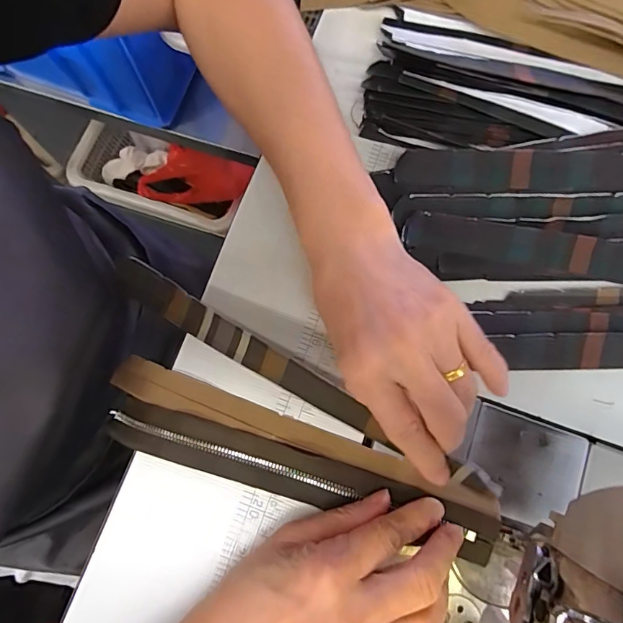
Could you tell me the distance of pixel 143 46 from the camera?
48.0 centimetres

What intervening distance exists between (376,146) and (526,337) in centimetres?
15.4

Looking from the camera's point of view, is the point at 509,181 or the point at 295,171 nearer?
the point at 295,171

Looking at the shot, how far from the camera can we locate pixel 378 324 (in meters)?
0.206

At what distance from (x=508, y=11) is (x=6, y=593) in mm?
904

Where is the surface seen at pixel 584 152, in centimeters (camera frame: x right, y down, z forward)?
(16.3, -9.5, 27.2)

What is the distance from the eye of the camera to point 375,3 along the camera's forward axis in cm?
31.7

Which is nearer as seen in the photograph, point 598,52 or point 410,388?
point 410,388

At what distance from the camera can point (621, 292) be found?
27.5cm

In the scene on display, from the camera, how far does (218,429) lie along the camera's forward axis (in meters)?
0.260

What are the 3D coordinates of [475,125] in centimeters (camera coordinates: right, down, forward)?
(10.3, -11.7, 28.7)

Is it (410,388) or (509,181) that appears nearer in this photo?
(410,388)

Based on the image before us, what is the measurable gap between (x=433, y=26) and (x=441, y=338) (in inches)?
9.25

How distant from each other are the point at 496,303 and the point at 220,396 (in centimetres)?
17.4

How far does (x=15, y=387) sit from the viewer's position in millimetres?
222

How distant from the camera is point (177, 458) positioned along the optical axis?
0.253m

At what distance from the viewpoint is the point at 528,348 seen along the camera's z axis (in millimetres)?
263

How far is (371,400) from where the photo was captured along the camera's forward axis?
0.209 m

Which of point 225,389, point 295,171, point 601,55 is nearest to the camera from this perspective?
point 295,171

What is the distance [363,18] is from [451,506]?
325 millimetres

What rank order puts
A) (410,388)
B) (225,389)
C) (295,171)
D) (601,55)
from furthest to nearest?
(601,55), (225,389), (295,171), (410,388)

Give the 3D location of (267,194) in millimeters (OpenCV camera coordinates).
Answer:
(-27, -74, 286)

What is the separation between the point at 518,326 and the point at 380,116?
5.99 inches
